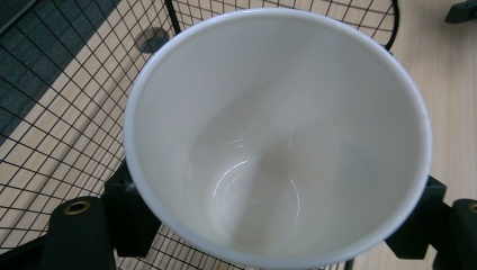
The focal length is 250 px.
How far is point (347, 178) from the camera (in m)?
0.085
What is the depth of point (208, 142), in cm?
10.5
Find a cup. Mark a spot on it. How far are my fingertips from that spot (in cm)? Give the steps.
Where the fingertips would meet: at (259, 151), depth: about 11.4 cm
Cup: at (281, 129), depth: about 10.9 cm
Forward = object depth - fingertip depth = 10.9 - 11.4 = -0.5 cm
Right of the fingertips: about 1.0 cm
Down from the fingertips: about -1.0 cm
Straight-line distance = sqrt(forward^2 + right^2 + down^2) = sqrt((-0.5)^2 + 1.0^2 + (-1.0)^2) = 1.5 cm
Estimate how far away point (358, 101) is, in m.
0.080
